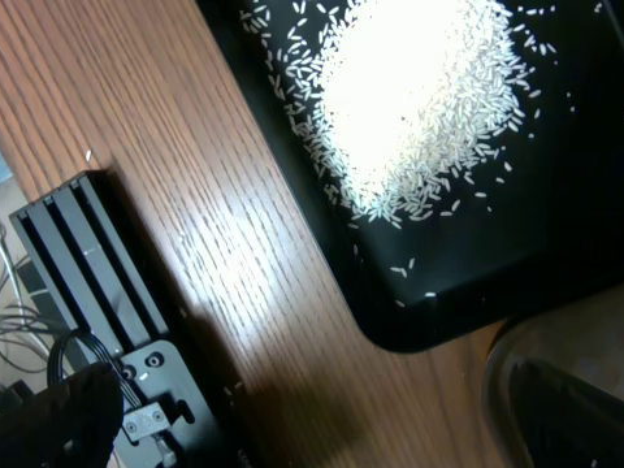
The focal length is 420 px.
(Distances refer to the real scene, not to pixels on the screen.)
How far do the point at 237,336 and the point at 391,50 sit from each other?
18.6cm

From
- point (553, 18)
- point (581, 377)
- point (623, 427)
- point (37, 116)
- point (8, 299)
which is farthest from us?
point (8, 299)

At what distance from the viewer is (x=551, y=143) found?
8.46 inches

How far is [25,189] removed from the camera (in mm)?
264

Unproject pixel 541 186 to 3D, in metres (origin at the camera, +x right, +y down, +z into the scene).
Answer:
(0.120, -0.025, 0.219)

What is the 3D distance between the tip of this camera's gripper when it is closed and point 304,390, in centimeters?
17.6

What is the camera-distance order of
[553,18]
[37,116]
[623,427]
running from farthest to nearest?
1. [37,116]
2. [553,18]
3. [623,427]

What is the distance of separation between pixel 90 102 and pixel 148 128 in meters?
0.040

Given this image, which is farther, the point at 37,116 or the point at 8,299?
the point at 8,299

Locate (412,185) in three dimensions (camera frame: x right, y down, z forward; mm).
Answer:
(54, -26, 228)

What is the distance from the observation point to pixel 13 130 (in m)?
0.259

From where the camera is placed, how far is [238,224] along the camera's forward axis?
24.8 centimetres

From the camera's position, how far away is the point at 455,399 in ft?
0.810

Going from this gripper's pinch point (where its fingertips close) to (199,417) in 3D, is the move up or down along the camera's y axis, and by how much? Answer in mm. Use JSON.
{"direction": "down", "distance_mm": 72}

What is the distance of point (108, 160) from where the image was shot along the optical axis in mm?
253

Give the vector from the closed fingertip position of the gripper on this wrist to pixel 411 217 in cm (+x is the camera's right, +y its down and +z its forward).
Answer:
(5.5, -4.3, 13.5)

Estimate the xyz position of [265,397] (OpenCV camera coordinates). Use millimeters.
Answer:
(-29, 102, 264)

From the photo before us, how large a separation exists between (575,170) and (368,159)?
10.6cm

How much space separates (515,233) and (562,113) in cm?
6.4

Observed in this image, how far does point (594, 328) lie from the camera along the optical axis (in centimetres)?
22.6

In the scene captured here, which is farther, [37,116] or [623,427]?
[37,116]

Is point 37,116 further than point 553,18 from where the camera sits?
Yes

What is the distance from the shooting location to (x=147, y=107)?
24.5 cm

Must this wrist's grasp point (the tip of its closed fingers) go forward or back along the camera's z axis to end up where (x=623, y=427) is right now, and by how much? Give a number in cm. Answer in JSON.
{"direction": "back", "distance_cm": 3.2}

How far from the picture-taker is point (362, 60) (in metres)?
0.221

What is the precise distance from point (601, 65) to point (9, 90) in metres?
0.331

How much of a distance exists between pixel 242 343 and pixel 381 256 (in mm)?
101
